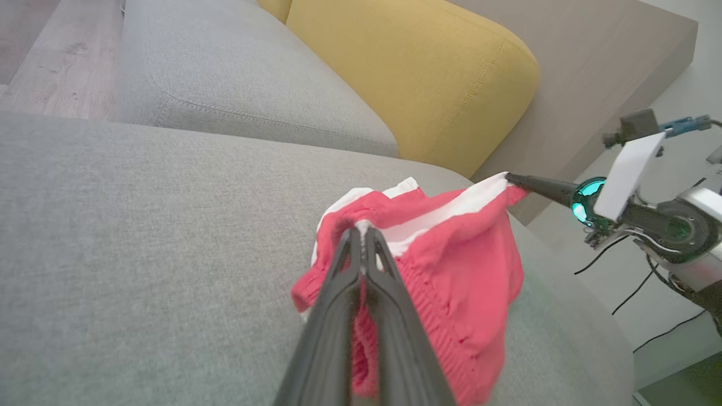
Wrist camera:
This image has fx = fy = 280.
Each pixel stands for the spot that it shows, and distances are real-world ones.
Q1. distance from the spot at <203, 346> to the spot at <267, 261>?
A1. Roughly 6.5 cm.

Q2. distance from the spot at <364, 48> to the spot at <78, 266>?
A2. Roughly 95.9 cm.

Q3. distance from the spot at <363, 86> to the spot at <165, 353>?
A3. Roughly 90.2 cm.

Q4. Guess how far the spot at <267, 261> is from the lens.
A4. That's 19.1 cm.

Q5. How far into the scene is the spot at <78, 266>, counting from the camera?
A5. I'd say 13.6 cm.

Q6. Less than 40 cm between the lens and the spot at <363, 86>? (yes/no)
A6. No

